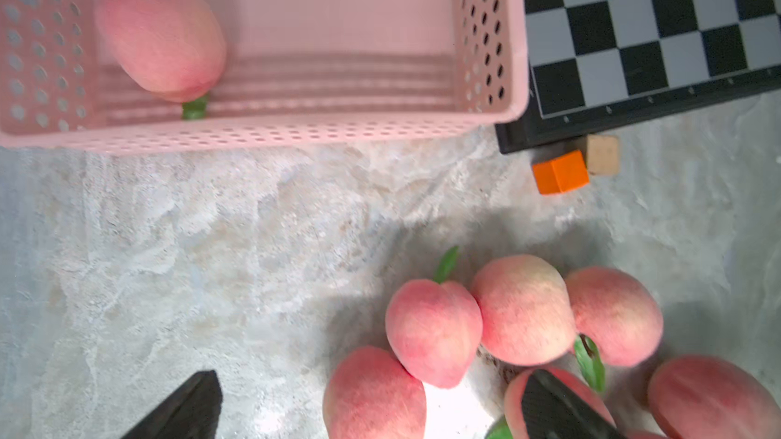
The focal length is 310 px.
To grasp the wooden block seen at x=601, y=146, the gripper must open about 33 millimetres.
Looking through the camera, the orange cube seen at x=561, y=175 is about 275 millimetres away.
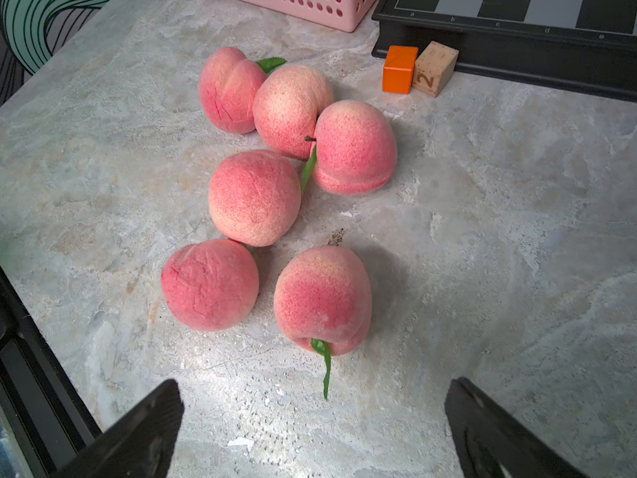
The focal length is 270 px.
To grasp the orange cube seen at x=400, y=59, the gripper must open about 30 millimetres.
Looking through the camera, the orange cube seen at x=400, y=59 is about 272 millimetres away.
